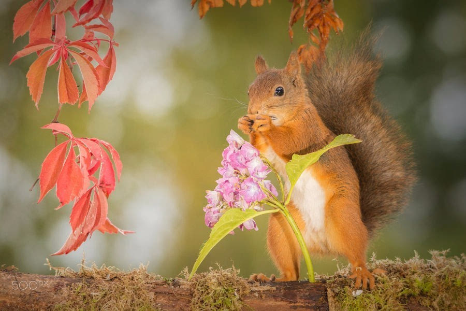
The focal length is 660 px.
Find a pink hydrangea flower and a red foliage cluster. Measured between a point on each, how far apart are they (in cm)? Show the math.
Pink hydrangea flower: at (238, 182), depth ≈ 57.9 cm
Red foliage cluster: at (81, 182), depth ≈ 58.8 cm
Gap across the image ≈ 14.0 cm
Depth gap = 58.8 - 57.9 = 0.9 cm
Total distance = √(gap across the image² + depth gap²) = √(14.0² + 0.9²) = 14.0 cm
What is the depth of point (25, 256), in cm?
86.3
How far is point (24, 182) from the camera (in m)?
0.857
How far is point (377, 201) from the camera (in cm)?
67.0
